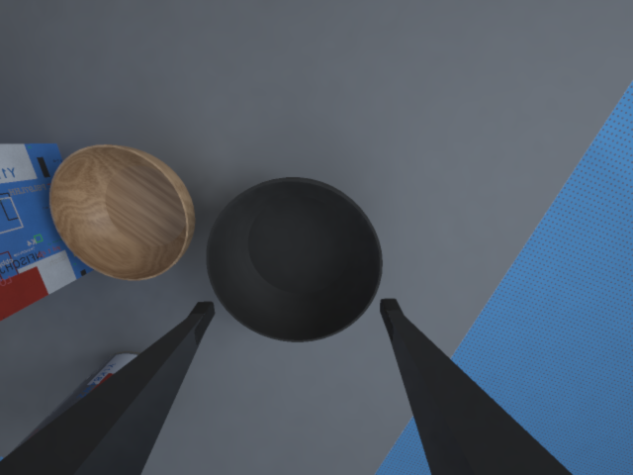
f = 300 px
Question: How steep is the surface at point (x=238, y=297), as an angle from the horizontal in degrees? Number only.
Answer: 76

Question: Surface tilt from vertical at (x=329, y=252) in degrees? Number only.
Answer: 90

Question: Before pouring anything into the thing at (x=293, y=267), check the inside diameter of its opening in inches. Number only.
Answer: 4

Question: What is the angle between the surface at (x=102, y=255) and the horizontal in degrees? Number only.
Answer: 75

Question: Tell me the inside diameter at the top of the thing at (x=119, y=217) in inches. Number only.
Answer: 4

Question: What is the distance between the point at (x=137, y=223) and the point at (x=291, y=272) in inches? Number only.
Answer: 5

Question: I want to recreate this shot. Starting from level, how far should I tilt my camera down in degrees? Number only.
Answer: 72

